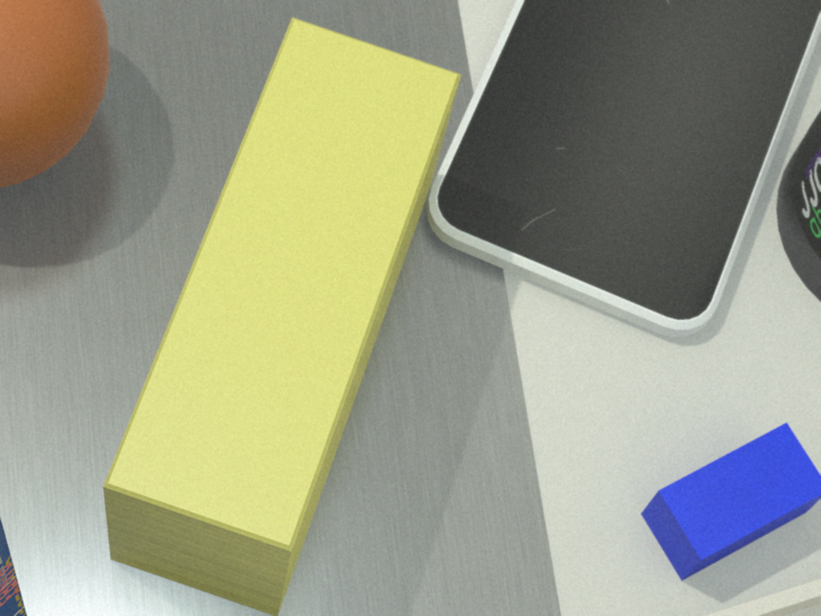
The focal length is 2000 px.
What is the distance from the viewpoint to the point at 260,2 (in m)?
0.527

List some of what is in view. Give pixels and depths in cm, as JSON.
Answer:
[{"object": "block", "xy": [278, 318], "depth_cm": 43.1}]

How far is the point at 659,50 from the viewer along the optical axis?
1.725ft

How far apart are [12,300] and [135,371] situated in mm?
35

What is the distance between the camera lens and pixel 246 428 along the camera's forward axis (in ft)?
1.379

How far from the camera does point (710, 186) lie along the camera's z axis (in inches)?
20.16

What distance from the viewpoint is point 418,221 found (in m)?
0.508

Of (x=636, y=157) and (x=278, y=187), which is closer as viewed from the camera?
(x=278, y=187)

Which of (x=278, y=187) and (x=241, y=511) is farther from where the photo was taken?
(x=278, y=187)

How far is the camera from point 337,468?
1.578 feet

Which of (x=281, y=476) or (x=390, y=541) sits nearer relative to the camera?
(x=281, y=476)

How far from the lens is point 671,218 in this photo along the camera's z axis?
50.7cm

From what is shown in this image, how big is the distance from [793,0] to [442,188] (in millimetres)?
113

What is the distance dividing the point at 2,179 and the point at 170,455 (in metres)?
0.091

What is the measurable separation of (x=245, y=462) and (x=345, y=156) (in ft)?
0.246

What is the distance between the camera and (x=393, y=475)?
48.2 cm

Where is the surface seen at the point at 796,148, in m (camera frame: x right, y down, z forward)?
(0.101, -0.042, 0.523)

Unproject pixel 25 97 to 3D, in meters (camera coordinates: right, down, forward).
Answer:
(-0.087, -0.047, 0.451)
